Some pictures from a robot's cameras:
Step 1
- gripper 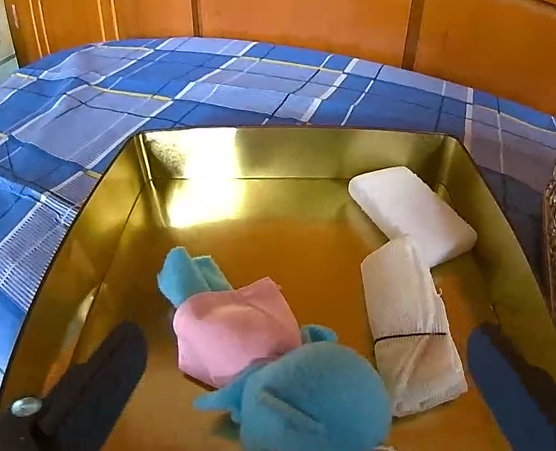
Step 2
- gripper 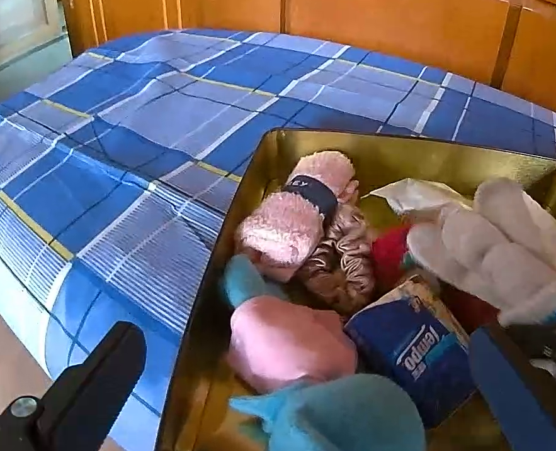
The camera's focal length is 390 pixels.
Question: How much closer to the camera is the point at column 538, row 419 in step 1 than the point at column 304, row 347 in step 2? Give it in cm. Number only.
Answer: 11.3

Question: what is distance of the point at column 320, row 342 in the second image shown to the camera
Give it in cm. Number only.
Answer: 17.9

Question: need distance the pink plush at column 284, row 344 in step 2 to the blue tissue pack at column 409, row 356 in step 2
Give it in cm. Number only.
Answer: 6.4

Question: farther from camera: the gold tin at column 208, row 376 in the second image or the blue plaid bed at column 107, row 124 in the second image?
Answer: blue plaid bed

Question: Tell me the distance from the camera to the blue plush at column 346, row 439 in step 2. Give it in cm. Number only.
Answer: 12.2

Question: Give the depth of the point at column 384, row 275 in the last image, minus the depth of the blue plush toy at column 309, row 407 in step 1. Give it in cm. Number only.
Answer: 9.1

